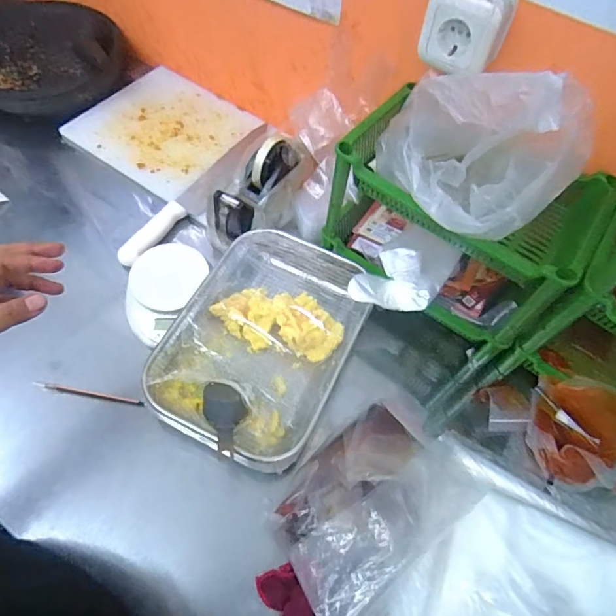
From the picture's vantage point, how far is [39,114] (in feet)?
2.655

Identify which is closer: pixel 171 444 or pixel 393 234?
pixel 171 444

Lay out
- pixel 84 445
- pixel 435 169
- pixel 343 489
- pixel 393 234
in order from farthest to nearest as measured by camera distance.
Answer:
pixel 393 234 → pixel 84 445 → pixel 343 489 → pixel 435 169

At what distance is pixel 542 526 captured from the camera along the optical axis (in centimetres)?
49.8

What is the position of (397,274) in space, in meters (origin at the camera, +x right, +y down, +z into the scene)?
(0.122, -0.045, 0.607)

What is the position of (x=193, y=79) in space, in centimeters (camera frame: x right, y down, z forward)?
(-22.4, -44.6, 87.6)

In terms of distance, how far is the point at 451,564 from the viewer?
1.595ft

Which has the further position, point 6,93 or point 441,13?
point 6,93

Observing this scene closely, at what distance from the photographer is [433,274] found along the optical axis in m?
0.607

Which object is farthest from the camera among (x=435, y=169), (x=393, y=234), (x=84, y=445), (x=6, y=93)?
(x=6, y=93)

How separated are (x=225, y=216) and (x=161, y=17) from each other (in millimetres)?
451

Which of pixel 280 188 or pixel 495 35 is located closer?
pixel 495 35

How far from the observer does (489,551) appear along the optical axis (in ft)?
1.585

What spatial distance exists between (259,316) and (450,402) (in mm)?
371

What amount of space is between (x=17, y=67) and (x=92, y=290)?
0.482 meters

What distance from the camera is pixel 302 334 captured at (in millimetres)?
570

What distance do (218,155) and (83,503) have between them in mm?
564

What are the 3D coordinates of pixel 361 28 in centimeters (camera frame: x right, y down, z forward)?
(7.1, -37.0, 59.3)

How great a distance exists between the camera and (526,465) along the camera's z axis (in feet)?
1.868

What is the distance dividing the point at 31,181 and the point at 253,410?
545 millimetres

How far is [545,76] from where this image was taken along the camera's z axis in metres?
0.366

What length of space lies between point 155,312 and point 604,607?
61.4cm

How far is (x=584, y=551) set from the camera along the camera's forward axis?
487 mm
